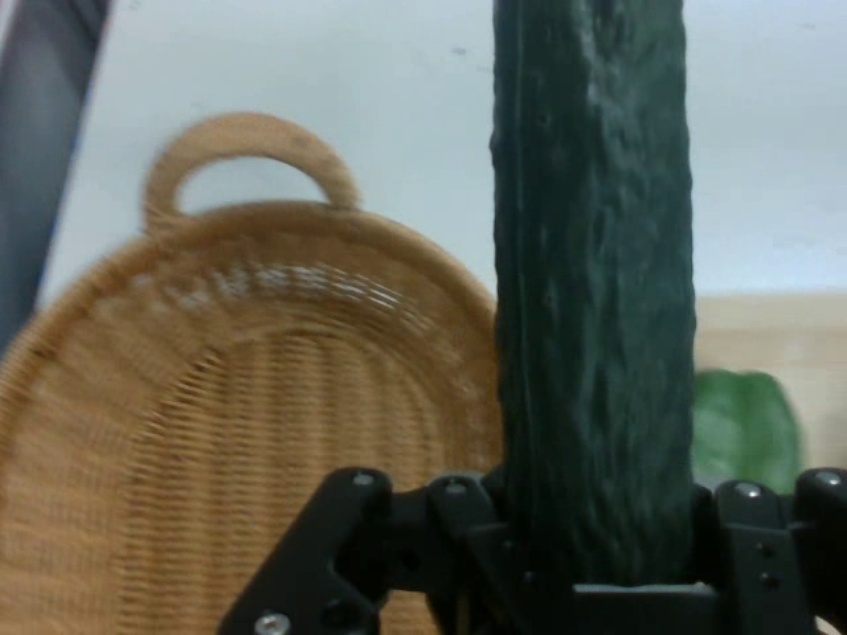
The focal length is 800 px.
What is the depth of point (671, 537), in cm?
12.7
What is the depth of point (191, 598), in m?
0.405
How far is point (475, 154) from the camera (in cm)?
51.0
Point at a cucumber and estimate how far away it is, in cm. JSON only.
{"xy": [594, 293], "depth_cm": 12.2}
